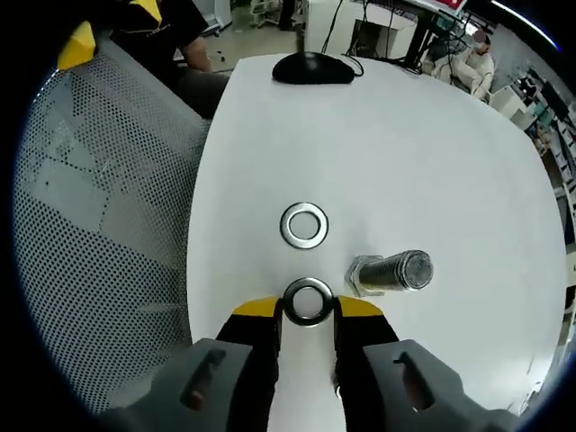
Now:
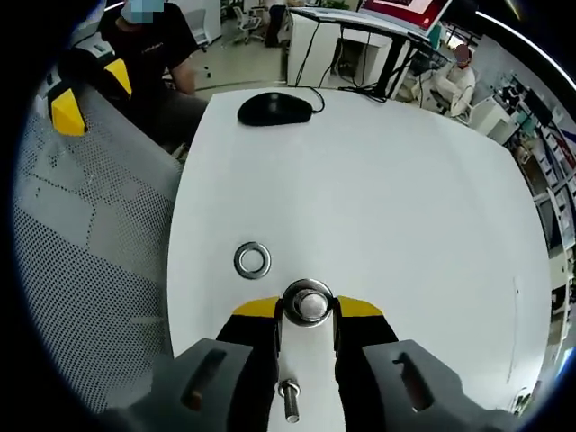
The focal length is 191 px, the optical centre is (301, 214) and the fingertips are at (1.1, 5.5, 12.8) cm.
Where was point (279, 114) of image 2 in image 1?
[318, 73]
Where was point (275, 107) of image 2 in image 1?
[315, 65]
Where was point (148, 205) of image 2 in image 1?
[167, 178]
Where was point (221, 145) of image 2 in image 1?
[255, 101]
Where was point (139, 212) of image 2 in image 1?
[158, 189]
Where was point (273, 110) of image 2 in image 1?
[312, 68]
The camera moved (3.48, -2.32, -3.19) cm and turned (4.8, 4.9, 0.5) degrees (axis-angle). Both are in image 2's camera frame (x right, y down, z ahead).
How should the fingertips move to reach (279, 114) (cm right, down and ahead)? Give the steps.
In image 1: (318, 73)
Lens distortion: too large to triangulate
Depth ≈ 24.4 cm
Right of the camera ≈ -3.1 cm
Down from the camera ≈ -14.1 cm
From the fingertips = (right, down, depth) - fingertips = (-3.1, -14.1, 24.4) - (1.1, 5.5, 12.8) = (-4.2, -19.6, 11.6) cm
If I closed now, would that point be between the fingertips? no
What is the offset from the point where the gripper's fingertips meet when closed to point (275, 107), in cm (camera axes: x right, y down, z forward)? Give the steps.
In image 1: (315, 65)
Lens distortion: too large to triangulate
Depth ≈ 24.2 cm
Right of the camera ≈ -3.7 cm
Down from the camera ≈ -15.3 cm
From the fingertips = (right, down, depth) - fingertips = (-3.7, -15.3, 24.2) - (1.1, 5.5, 12.8) = (-4.8, -20.8, 11.4) cm
If I closed now, would that point be between the fingertips? no
